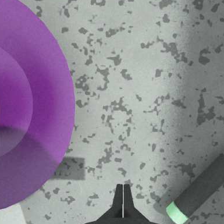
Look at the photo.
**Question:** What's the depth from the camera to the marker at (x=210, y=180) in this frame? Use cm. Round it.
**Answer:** Roughly 18 cm.

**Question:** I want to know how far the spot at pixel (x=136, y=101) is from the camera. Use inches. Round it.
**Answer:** Roughly 8 in.

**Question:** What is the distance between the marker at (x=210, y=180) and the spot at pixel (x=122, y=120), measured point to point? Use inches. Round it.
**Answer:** Roughly 4 in.

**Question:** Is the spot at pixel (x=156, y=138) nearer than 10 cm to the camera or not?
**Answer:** No.

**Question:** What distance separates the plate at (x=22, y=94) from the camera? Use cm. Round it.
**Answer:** Roughly 20 cm.

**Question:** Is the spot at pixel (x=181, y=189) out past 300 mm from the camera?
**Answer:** No.

